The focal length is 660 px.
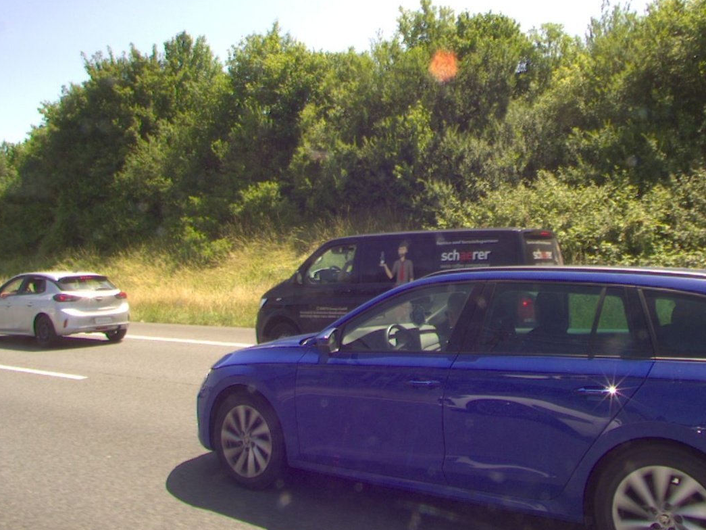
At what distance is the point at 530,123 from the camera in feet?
77.6

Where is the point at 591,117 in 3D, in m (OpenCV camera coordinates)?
(8.25, -4.89, 22.52)

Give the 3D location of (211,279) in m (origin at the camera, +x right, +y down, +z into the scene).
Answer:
(-5.35, 0.52, 25.50)

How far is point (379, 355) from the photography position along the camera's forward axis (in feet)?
13.0

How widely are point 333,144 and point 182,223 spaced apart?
7486 mm

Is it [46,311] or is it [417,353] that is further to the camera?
[46,311]

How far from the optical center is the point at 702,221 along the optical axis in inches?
631

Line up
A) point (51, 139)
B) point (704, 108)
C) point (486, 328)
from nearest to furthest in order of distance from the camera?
point (486, 328)
point (704, 108)
point (51, 139)

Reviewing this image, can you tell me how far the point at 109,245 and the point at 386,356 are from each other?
30.3 m

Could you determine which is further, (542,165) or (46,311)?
(542,165)

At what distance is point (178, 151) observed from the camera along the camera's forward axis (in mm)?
32524

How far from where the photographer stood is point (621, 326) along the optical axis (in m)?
3.21

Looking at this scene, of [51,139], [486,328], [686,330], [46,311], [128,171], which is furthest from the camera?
[51,139]

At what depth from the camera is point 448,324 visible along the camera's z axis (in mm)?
5288

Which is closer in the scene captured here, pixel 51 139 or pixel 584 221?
pixel 584 221

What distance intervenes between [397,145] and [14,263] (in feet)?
69.8

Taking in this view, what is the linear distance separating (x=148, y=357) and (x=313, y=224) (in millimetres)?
15819

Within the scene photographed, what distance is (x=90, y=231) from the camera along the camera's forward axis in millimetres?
32236

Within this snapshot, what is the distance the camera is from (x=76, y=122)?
36115 millimetres

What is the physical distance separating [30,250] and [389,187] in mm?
21723

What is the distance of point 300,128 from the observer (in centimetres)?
2917

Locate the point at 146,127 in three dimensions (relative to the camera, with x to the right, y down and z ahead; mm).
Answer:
(-10669, -6866, 34927)

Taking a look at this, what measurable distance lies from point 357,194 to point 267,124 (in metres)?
6.67
